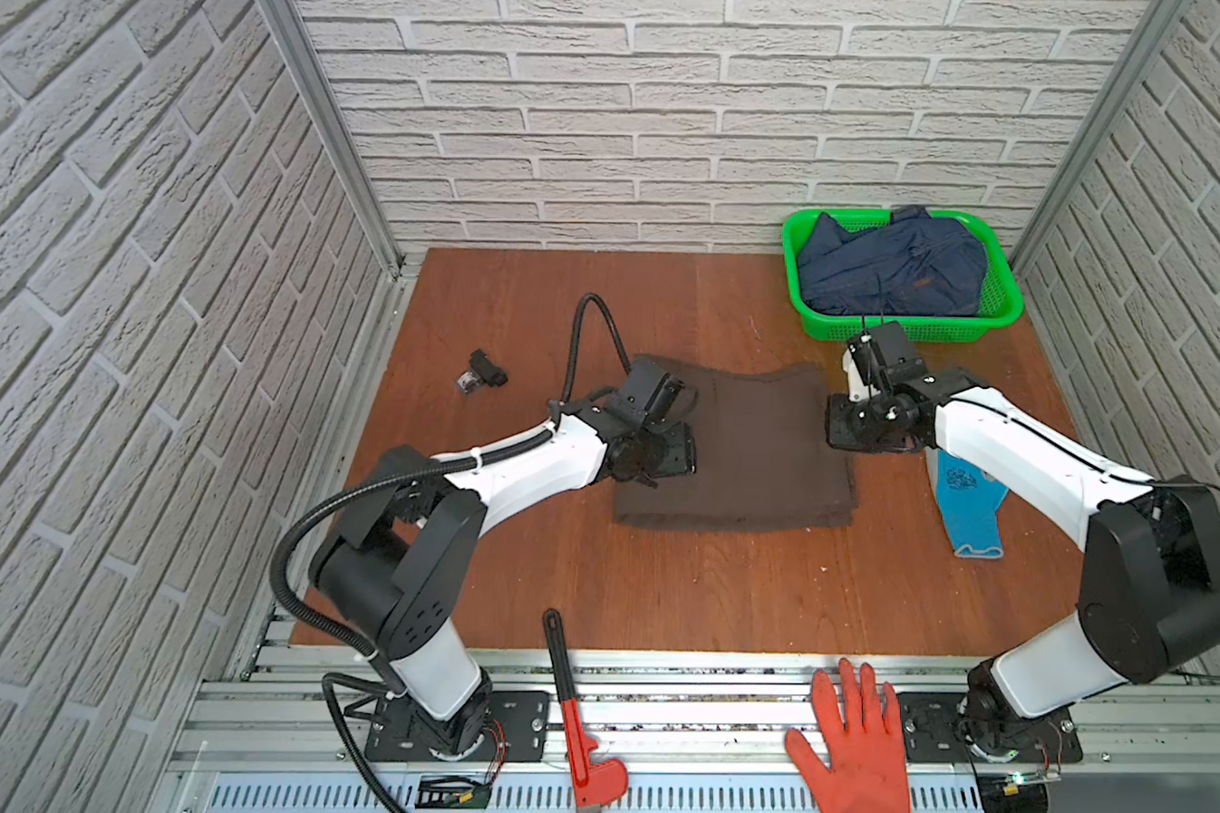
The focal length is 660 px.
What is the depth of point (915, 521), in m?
0.918
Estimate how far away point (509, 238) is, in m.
1.251
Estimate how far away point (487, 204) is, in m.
1.194
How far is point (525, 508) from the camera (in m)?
0.577
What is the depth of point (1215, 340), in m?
0.824
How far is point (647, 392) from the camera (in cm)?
72.3
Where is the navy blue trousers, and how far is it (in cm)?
(918, 266), 112.9 cm
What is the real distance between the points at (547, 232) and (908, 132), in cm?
66.3
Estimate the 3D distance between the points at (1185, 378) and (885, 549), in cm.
45.7
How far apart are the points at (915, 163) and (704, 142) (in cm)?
36.9
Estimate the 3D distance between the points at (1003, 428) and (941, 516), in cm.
39.7
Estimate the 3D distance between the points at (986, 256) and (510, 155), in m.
0.841
